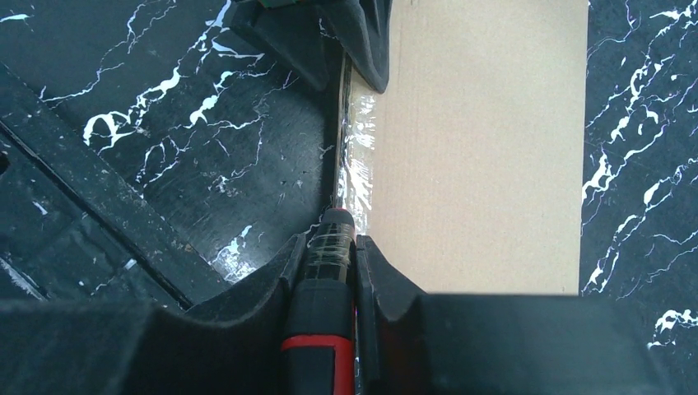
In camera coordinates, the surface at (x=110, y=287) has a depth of 10.8 inches.
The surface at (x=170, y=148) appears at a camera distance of 11.1 inches.
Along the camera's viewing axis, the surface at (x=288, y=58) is 9.8 inches out.
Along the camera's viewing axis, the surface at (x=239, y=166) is 11.4 inches out.
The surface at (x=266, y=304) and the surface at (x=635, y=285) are 15.8 inches apart.
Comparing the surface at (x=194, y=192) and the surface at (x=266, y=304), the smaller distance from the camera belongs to the surface at (x=266, y=304).
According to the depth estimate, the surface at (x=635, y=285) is 13.5 inches from the camera.
